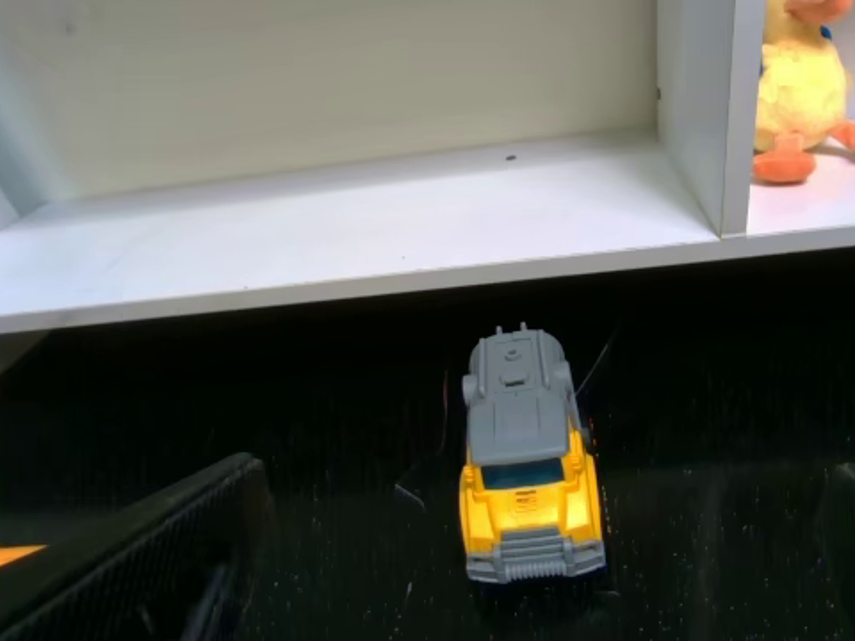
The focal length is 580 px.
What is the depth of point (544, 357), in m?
0.266
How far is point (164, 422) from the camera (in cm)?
37.6
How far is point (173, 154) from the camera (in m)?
0.473
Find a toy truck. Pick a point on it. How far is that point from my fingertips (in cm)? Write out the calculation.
Where the fingertips would meet: at (511, 535), depth: about 9.6 cm
Toy truck: at (528, 483), depth: about 23.2 cm
Ahead = object depth - fingertip depth = 23.2 - 9.6 = 13.6 cm
Right of the fingertips: about 0.7 cm
Down from the fingertips: about 2.9 cm
Distance = sqrt(ahead^2 + right^2 + down^2) = sqrt(13.6^2 + 0.7^2 + 2.9^2) = 13.9 cm
